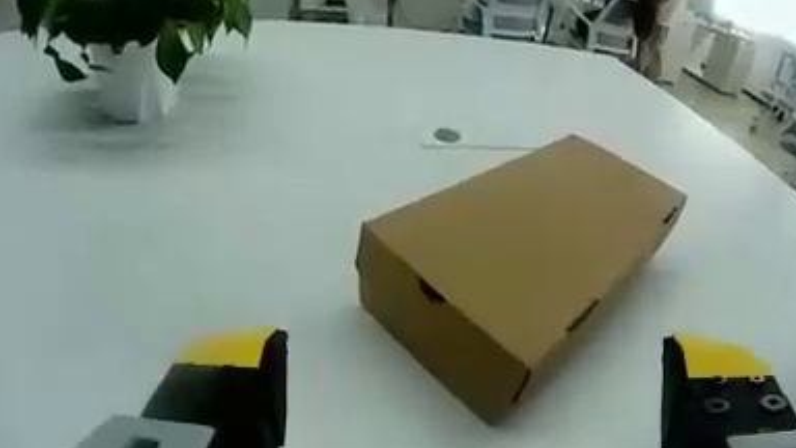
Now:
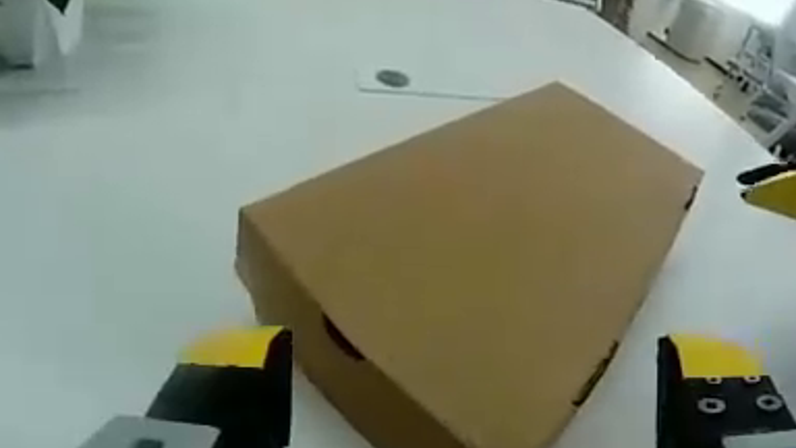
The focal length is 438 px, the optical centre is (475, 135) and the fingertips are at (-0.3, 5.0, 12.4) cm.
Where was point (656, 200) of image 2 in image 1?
[640, 216]
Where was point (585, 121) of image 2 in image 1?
[592, 163]
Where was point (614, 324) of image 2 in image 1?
[599, 289]
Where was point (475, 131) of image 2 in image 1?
[511, 174]
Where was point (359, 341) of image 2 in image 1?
[442, 292]
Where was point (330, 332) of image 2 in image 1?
[423, 288]
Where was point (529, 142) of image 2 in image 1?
[549, 179]
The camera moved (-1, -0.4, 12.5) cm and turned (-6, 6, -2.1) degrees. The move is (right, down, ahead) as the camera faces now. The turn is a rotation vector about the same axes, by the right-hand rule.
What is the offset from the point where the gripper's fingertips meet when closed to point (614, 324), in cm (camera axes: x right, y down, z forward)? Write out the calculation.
Same point in image 1: (599, 289)
Lens distortion: noticeable, but triangulation still works here
With the camera's turn undone = (599, 289) rotated by (6, -6, 2.1) degrees = (543, 240)
Disparity in y = 240 - 324 = -84 px
Pixels from centre = 240 - 135 = 105 px
Depth = (focal length * move down - pixels from centre * move ahead) / disparity = (438 * (-0.4) - 105 * 12.5) / (-84) = (-175.2 - 1312.5) / (-84) = -1487.7 / (-84) = 17.7 cm
Right of the camera ~ 6.2 cm
Down from the camera ~ 8.4 cm
From the fingertips = (right, down, depth) - fingertips = (6.2, 8.4, 17.7) - (-0.3, 5.0, 12.4) = (6.5, 3.4, 5.3) cm
Would closing now pinch that exact spot? no
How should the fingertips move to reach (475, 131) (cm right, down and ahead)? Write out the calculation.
Same point in image 1: (511, 174)
Lens distortion: small
With the camera's turn undone = (511, 174) rotated by (6, -6, 2.1) degrees = (464, 128)
Disparity in x = 464 - 475 = -11 px
Pixels from centre = 464 - 475 = -11 px
Depth = (focal length * move right - pixels from centre * move ahead) / disparity = (438 * (-1) - (-11) * 12.5) / (-11) = (-438 - (-137.5)) / (-11) = -300.5 / (-11) = 27.3 cm
Right of the camera = (x - centre x) * depth / focal length = (475 - 475) * 27.3 / 438 = 0.0 cm
Down from the camera = (y - centre y) * depth / focal length = (131 - 135) * 27.3 / 438 = -0.2 cm
From the fingertips = (right, down, depth) - fingertips = (0.0, -0.2, 27.3) - (-0.3, 5.0, 12.4) = (0.3, -5.2, 14.9) cm
Would closing now pinch that exact spot? no
